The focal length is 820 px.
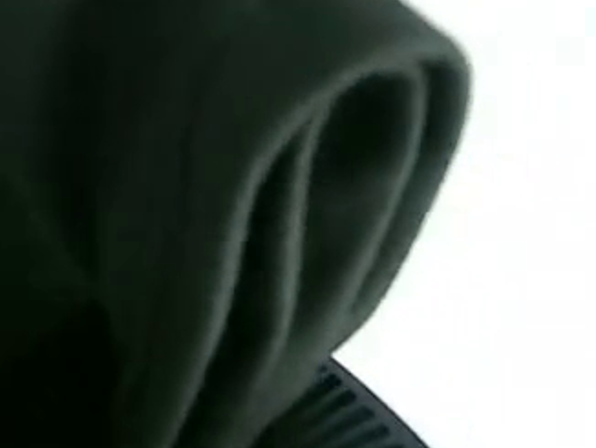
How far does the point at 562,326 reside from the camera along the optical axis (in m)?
0.213

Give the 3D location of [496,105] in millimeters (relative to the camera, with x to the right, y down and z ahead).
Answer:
(48, -29, 207)

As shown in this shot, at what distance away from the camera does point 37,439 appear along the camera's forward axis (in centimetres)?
9.9

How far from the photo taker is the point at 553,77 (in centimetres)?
21.3

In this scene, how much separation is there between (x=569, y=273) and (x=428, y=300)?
40 millimetres

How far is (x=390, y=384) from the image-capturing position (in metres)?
0.195

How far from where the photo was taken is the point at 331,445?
0.335 feet

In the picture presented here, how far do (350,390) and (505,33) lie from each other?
12.5 cm

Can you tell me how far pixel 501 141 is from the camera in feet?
0.680

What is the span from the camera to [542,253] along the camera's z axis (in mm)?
211

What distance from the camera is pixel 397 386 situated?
7.70 inches

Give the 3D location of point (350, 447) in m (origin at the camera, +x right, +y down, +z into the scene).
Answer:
(0.006, 0.027, 0.102)

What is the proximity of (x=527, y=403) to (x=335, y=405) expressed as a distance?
0.112m

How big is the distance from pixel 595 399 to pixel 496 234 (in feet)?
0.164

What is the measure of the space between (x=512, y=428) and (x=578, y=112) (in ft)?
0.264

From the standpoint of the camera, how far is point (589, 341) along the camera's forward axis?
0.216m

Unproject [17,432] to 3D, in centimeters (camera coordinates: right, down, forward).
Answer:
(-3.5, 2.6, 9.9)

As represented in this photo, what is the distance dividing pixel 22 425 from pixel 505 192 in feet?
0.459
